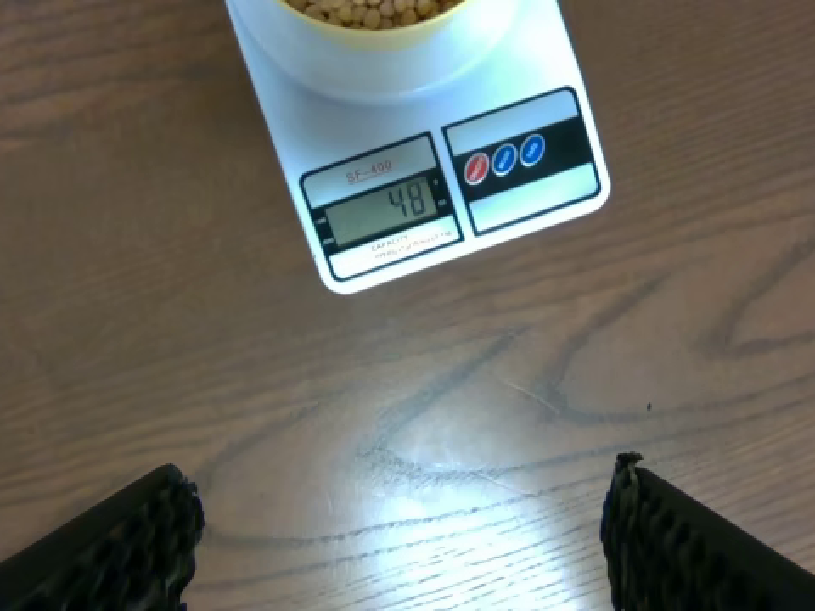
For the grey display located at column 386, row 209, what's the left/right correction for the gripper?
Left 0.9 cm.
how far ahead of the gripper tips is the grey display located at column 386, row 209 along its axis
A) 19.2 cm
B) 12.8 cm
A)
